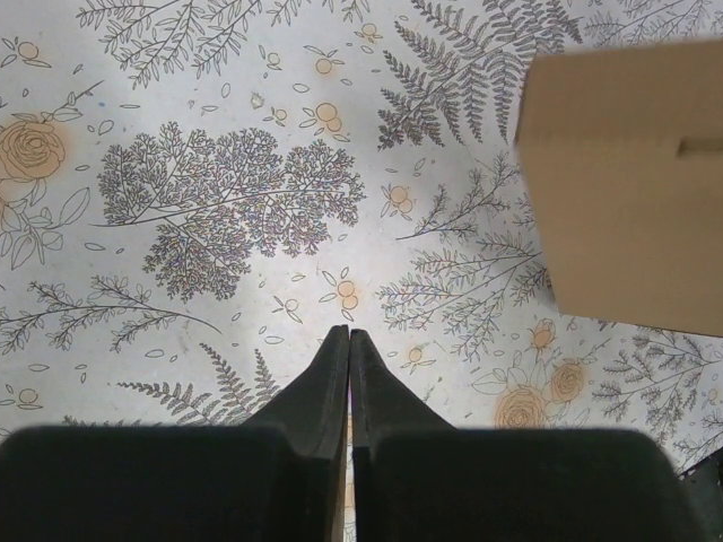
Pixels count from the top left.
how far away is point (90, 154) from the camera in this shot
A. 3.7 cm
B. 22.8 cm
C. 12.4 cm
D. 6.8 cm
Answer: B. 22.8 cm
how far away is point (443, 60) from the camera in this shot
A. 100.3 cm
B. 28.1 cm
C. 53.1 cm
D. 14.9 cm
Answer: B. 28.1 cm
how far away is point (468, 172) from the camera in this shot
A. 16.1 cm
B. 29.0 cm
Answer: B. 29.0 cm
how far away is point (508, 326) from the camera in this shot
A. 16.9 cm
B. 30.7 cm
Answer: B. 30.7 cm
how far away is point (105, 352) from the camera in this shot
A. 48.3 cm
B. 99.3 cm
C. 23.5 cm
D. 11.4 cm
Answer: C. 23.5 cm
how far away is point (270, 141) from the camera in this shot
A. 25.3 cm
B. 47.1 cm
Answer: A. 25.3 cm
